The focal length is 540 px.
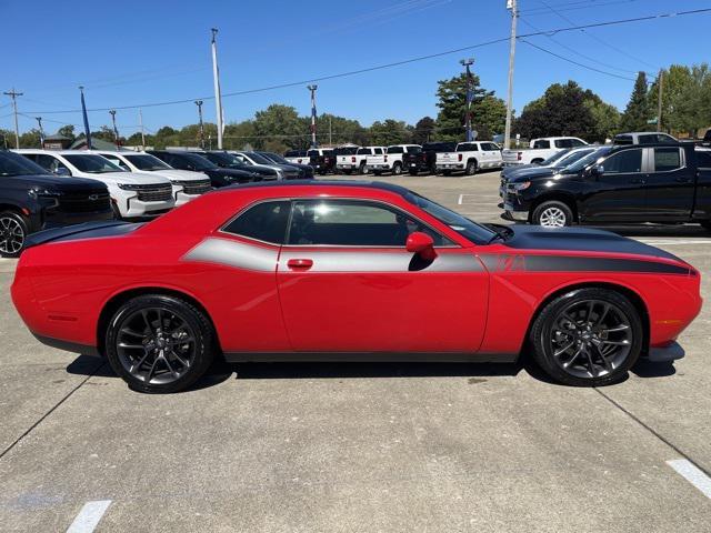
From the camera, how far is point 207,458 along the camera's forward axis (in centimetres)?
312

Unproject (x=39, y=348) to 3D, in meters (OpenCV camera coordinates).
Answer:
(-2.91, 0.75, 5.01)

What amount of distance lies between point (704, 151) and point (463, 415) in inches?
351

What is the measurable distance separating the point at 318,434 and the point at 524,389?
1559 mm

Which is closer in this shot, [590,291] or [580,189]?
[590,291]

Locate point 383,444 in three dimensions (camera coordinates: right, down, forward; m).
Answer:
(0.17, 1.05, 3.21)

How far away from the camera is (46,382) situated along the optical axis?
422 centimetres

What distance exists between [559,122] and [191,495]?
7786 cm

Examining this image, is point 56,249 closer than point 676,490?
No

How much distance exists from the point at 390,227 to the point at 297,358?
116 centimetres

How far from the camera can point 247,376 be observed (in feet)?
13.9

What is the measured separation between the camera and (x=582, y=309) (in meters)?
3.84

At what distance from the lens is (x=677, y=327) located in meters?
3.84

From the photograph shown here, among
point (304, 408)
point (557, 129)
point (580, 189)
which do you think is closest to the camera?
point (304, 408)

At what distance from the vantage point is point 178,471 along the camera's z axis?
299 cm

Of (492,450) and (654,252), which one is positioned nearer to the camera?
(492,450)

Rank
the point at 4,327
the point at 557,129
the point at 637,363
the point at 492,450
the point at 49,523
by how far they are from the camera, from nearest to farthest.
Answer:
the point at 49,523 < the point at 492,450 < the point at 637,363 < the point at 4,327 < the point at 557,129

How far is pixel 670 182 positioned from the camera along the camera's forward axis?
9.69 metres

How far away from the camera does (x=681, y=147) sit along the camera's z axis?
31.8 ft

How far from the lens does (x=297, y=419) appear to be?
139 inches

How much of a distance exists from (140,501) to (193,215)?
1.96 meters

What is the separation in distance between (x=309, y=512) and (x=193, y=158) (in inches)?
655

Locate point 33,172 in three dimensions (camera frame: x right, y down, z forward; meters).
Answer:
(-5.84, -1.70, 9.87)
